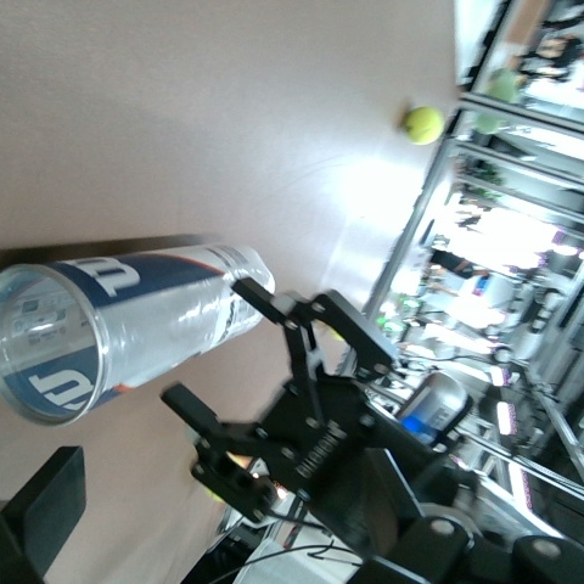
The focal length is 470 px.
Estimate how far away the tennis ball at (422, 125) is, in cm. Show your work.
True size ~ 7.1 cm
Edges: (404, 125), (443, 125)
Size in the image = 443 - 404 = 39 px
Distance from the camera = focal length * true size / size in the image = 470 * 7.1 / 39 = 85.6 cm
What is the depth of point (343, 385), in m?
0.325
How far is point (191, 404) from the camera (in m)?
0.359
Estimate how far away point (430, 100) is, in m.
1.082
